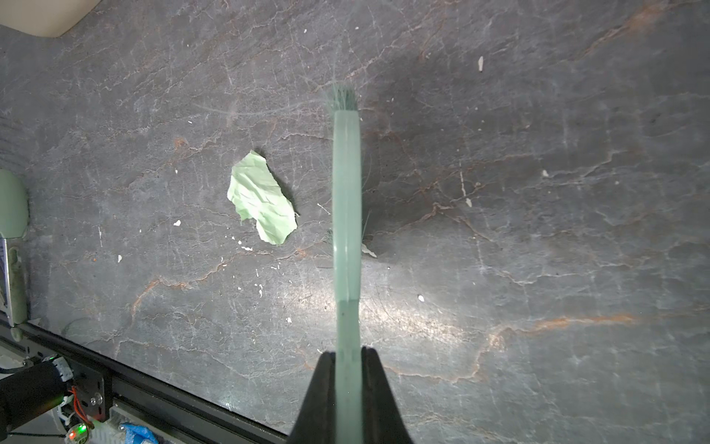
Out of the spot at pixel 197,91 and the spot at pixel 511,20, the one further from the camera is the spot at pixel 197,91.
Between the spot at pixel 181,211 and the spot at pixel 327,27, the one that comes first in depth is the spot at pixel 327,27.
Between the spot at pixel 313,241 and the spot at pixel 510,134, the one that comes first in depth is the spot at pixel 510,134.
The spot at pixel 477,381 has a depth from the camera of 19 centimeters.
